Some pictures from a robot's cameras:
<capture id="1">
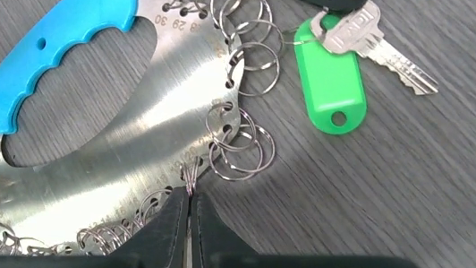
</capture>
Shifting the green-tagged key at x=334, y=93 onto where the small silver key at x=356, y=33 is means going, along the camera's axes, 0.9cm to the right, 2.3cm up and 0.0cm back.
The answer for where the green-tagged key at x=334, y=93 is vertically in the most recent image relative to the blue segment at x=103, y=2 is down.
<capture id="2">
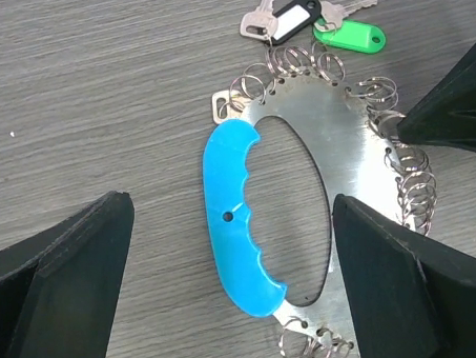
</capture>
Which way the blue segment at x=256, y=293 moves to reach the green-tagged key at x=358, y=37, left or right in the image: right.
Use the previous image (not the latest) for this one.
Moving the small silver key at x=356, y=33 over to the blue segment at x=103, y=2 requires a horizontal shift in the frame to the left.
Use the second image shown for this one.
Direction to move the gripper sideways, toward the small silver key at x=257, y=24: right.
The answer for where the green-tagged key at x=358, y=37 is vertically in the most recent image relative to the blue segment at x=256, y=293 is up.
